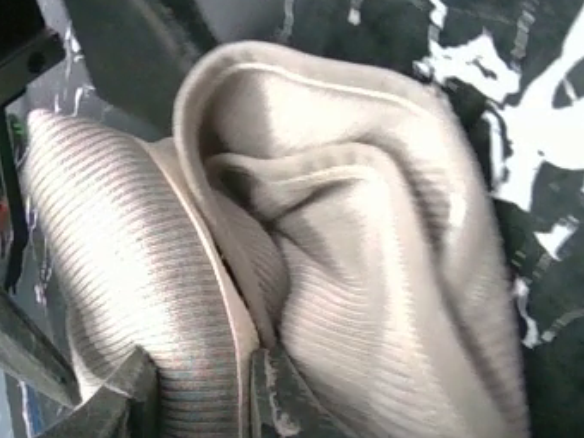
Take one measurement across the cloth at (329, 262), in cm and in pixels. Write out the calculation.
True size: about 7.9 cm
Edge pixels: (69, 308), (497, 233)
Apparent size = sqrt((497 - 69)^2 + (308 - 233)^2) = 435 px
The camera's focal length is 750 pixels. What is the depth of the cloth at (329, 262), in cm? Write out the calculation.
Depth = focal length * true size / apparent size = 750 * 7.9 / 435 = 13.6 cm
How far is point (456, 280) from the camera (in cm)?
11.8
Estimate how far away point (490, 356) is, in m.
0.115
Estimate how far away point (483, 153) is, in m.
0.122
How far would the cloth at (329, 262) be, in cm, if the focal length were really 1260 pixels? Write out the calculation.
Depth = focal length * true size / apparent size = 1260 * 7.9 / 435 = 22.9 cm
